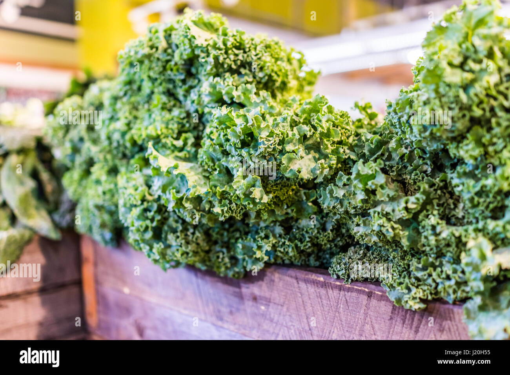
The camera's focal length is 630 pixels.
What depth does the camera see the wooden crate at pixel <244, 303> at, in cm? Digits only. 90.6
